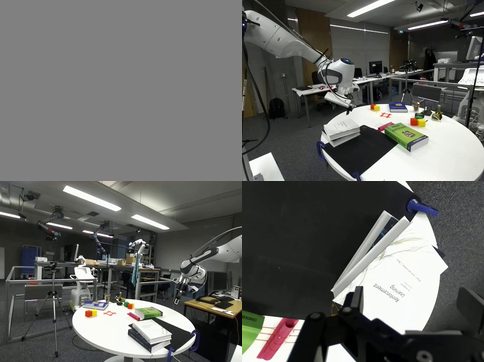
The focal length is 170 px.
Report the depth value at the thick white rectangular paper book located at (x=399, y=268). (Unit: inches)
15.0 inches.

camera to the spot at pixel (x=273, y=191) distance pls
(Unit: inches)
12.6 inches.

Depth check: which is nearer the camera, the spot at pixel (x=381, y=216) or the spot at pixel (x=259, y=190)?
The spot at pixel (x=259, y=190).

